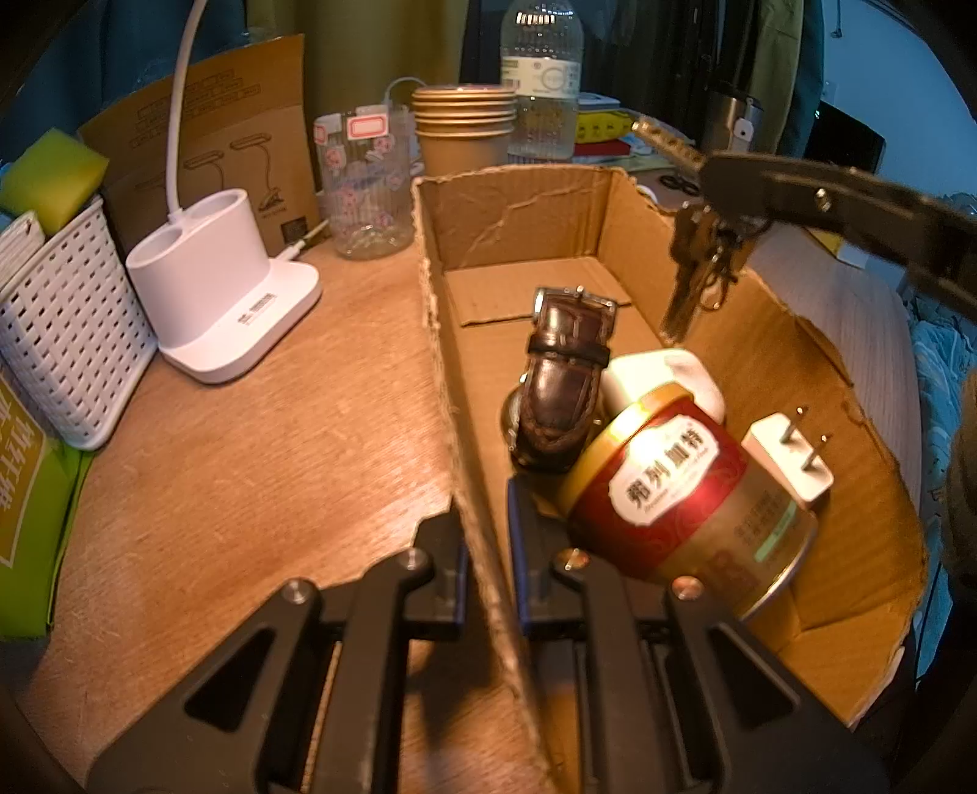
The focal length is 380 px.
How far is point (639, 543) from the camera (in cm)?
8.1
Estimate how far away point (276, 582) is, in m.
0.108
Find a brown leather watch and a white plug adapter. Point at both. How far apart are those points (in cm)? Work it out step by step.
Brown leather watch: at (565, 367), depth ~ 9.3 cm
White plug adapter: at (788, 464), depth ~ 9.0 cm
Difference across the image ~ 8.3 cm
Depth difference = 9.3 - 9.0 = 0.3 cm
Total distance = sqrt(difference across the image**2 + depth difference**2) = sqrt(8.3**2 + 0.3**2) = 8.3 cm
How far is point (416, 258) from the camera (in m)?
0.238
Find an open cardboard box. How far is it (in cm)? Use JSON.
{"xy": [518, 220], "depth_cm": 20.8}
